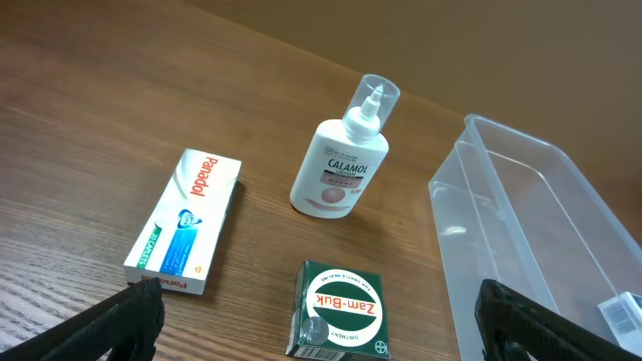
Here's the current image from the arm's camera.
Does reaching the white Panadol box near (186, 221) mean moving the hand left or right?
I'd say left.

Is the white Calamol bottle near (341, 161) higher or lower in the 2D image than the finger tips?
The white Calamol bottle near (341, 161) is higher in the 2D image.

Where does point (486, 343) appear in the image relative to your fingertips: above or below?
Point (486, 343) appears below the fingertips in the image.

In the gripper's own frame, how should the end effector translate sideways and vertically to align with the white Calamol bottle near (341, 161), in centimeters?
Go 1.6 centimeters to the right and 2.8 centimeters down.

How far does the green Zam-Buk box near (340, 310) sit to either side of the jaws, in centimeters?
Just about 1.4 centimeters to the right.

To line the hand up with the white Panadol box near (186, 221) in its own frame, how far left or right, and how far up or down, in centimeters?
Aligning the claw with the white Panadol box near (186, 221) in the end effector's frame takes 9.7 centimeters to the left and 5.7 centimeters down.

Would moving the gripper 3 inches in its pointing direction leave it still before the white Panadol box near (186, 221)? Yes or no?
Yes.

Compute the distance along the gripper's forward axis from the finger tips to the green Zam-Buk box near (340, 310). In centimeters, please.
About 9.2 centimeters along the axis.

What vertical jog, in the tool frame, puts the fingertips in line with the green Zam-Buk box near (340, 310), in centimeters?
The TCP, moving up or down in the end effector's frame to center on the green Zam-Buk box near (340, 310), needs to go 10.6 centimeters down.

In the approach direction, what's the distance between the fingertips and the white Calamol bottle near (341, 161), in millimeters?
That'd be 169 millimeters.

